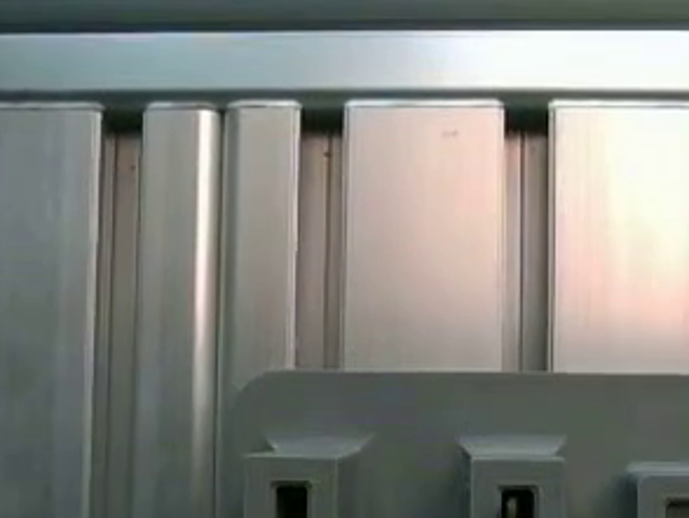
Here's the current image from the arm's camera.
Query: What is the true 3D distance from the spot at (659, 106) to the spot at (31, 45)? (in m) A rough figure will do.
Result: 0.12 m
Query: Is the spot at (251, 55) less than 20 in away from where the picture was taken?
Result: yes
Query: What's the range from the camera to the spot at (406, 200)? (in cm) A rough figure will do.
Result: Around 18 cm.
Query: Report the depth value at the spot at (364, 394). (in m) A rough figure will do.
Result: Approximately 0.17 m.
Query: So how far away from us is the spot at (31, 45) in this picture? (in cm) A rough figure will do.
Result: Roughly 19 cm from the viewpoint.
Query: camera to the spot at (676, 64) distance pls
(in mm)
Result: Maybe 179 mm.
